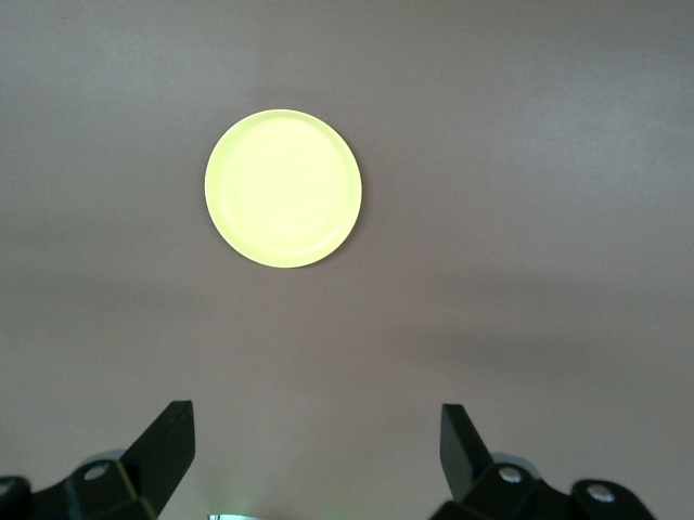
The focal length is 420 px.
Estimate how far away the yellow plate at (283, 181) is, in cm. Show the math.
Real span ≈ 18.7 cm
Edges: (283, 109), (283, 267)
Span in the image = 267 − 109 = 158 px
Distance = focal length × real span / span in the image = 420 × 18.7 / 158 = 49.7 cm
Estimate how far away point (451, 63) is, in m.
0.48
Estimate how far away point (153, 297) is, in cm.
54.7
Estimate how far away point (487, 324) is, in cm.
54.8
